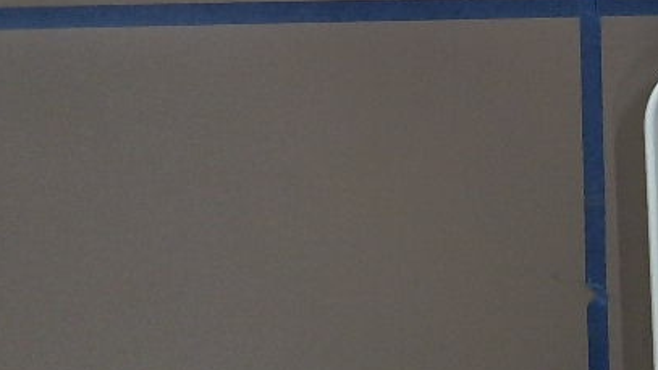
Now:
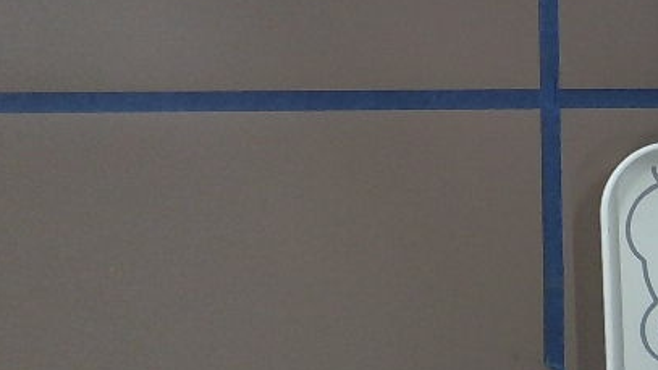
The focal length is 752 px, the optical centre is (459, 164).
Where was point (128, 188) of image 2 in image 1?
[145, 107]
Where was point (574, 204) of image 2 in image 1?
[616, 118]
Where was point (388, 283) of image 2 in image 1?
[422, 203]
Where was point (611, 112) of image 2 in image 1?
[655, 19]
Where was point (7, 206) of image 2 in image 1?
[17, 128]
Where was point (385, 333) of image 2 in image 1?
[420, 255]
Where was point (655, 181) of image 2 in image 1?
out of view
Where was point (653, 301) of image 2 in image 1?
out of view
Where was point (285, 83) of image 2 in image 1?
out of view
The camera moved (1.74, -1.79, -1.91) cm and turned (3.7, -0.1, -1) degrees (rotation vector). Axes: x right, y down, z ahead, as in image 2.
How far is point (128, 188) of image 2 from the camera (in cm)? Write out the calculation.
In image 1: (145, 107)
Lens distortion: small
With the camera's turn undone = (145, 107) rotated by (-3.7, 0.1, 1) degrees = (148, 150)
Shift in y = 150 - 188 = -38 px
Pixels from centre = 150 - 164 = -14 px
Depth = (focal length · move down - pixels from centre · move ahead) / shift = (752 · (-1.79) - (-14) · (-1.91)) / (-38) = (-1346.08 - 26.74) / (-38) = -1372.82 / (-38) = 36.1 cm
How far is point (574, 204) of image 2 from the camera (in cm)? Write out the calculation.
In image 1: (616, 118)
Lens distortion: small
With the camera's turn undone = (616, 118) rotated by (-3.7, 0.1, 1) degrees = (617, 169)
Shift in x = 617 - 574 = 43 px
Pixels from centre = 617 - 459 = 158 px
Depth = (focal length · move right - pixels from centre · move ahead) / shift = (752 · 1.74 - 158 · (-1.91)) / 43 = (1308.48 - (-301.78)) / 43 = 1610.26 / 43 = 37.4 cm
